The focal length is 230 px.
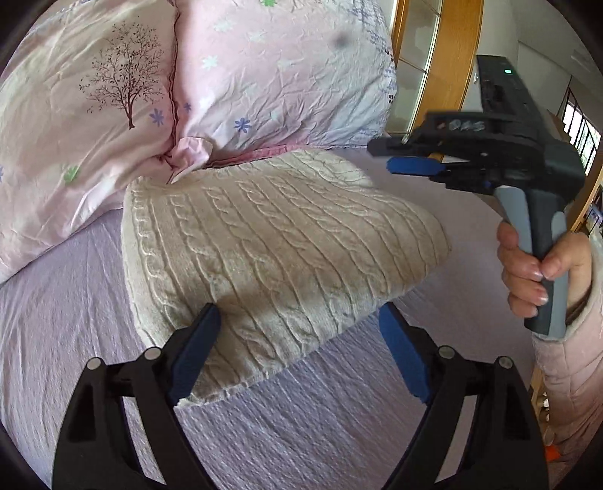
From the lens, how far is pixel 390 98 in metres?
0.36

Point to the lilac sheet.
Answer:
(75, 320)

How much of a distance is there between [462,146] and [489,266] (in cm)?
24.0

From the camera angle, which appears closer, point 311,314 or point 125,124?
point 311,314

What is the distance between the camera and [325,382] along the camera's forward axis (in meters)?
0.13

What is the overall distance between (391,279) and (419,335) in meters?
0.06

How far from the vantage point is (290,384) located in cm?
12.9

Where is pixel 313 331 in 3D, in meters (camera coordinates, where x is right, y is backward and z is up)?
(0.007, -0.118, -0.045)

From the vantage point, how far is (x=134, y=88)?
16.7 cm

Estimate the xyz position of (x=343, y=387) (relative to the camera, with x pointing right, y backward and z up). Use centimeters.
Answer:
(2.8, -13.0, -9.3)

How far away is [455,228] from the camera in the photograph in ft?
0.96

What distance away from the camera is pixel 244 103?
25.2cm

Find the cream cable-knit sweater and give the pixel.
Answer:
[271, 241]

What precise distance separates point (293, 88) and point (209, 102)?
11.5cm

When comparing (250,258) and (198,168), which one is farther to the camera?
(198,168)

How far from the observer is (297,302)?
0.12 meters

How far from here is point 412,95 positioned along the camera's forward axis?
46.71 inches

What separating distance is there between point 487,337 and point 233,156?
403 mm

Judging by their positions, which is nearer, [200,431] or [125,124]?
[200,431]
